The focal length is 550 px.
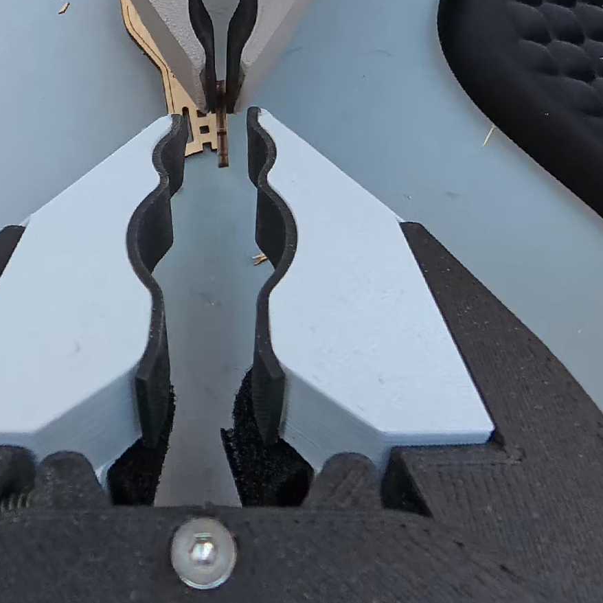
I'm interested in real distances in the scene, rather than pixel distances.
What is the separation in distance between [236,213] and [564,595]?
0.15 metres

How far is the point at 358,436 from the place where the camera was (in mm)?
71

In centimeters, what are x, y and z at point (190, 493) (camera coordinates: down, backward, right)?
(5.6, -18.5, -3.6)

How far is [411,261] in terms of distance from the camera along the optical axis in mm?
92

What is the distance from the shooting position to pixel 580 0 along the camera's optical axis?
21.3 cm

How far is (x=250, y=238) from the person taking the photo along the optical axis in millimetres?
190

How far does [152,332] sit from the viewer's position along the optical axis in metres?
0.08

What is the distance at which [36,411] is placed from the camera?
0.07 meters

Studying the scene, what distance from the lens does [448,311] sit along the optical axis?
0.280ft

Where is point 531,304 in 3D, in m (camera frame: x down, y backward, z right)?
(-0.003, -0.222, 0.082)

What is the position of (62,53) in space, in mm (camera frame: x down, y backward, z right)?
(-85, -169, -83)

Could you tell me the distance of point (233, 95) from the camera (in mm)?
146

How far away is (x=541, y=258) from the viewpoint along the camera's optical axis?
0.735 ft
